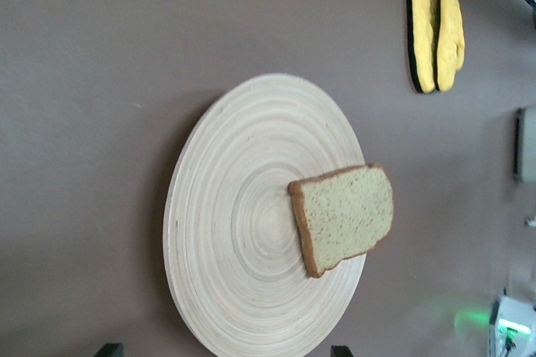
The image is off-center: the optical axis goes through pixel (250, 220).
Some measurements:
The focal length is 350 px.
**Question:** In centimeters, what are the coordinates of the bread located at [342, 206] in a camera-aligned frame (x right, y down, z forward) whose origin is the gripper's fingertip point?
**Answer:** (11.9, -7.8, 24.7)

